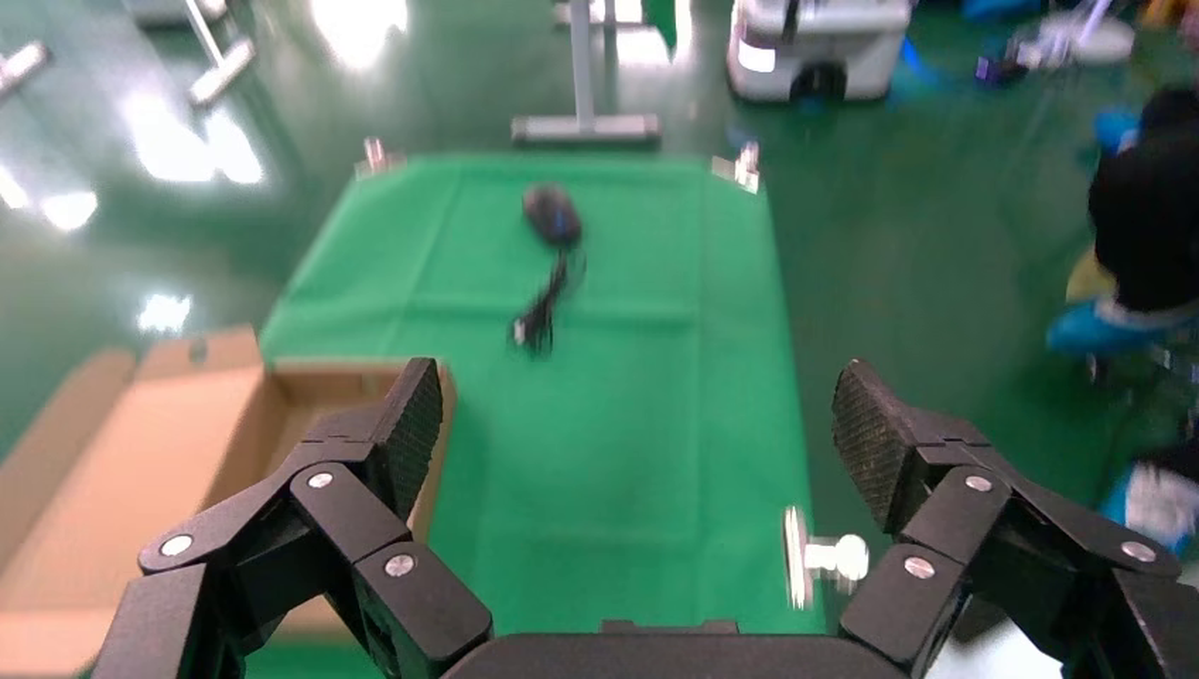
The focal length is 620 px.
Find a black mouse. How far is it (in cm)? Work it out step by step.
Location: (552, 212)
Edges: (534, 228), (572, 203)
Span in pixels = sqrt((572 - 534)**2 + (228 - 203)**2) = 45 px
True span ~ 5.7 cm
Depth = focal length * true span / span in pixels = 620 * 5.7 / 45 = 78.5 cm
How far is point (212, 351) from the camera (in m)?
0.649
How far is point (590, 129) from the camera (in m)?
2.171
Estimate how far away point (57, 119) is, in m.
2.527
